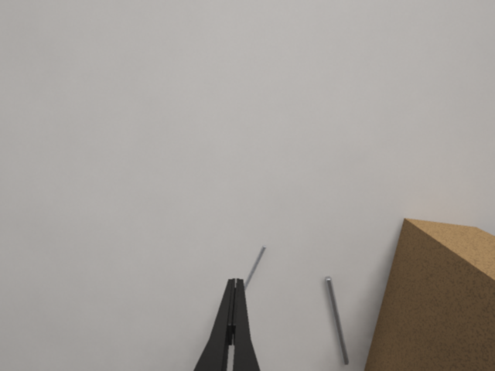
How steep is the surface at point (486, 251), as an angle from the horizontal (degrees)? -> 90
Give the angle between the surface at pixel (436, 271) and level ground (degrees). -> 90
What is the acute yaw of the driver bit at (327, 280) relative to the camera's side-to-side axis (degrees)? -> 76
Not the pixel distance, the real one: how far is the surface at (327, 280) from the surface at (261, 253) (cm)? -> 5.5
